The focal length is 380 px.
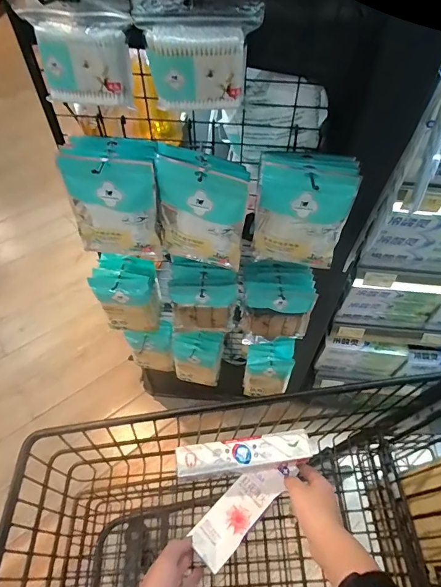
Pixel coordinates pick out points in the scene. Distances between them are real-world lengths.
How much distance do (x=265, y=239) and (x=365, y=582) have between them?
0.427m

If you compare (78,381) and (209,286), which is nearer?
(209,286)

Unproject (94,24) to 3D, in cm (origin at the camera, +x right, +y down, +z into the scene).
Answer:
(-14.1, -30.0, 42.1)

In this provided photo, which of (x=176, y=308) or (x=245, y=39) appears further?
(x=176, y=308)

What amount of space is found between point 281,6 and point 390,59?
0.141m

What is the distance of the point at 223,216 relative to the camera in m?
0.527

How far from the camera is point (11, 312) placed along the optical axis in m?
1.590

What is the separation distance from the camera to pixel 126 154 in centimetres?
51.7

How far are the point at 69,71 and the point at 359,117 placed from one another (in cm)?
36.3

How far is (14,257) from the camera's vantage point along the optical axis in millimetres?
1902

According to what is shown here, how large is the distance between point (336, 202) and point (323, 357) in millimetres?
673

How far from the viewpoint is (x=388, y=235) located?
714 millimetres

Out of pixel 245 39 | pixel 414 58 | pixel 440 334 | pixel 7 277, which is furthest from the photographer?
pixel 7 277

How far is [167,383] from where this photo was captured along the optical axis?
1.308 meters

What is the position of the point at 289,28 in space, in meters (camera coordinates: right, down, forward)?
(0.081, -0.308, 0.434)

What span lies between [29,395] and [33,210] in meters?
1.054

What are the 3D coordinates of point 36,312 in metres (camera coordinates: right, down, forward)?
(-0.770, 0.081, 1.595)

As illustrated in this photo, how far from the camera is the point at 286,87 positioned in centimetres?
48.6

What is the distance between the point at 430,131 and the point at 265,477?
1.705 ft

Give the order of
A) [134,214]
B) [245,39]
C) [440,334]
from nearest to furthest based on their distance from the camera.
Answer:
[245,39] < [134,214] < [440,334]

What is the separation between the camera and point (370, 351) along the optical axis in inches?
40.47

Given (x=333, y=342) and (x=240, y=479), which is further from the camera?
(x=333, y=342)

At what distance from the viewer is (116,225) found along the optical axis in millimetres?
573
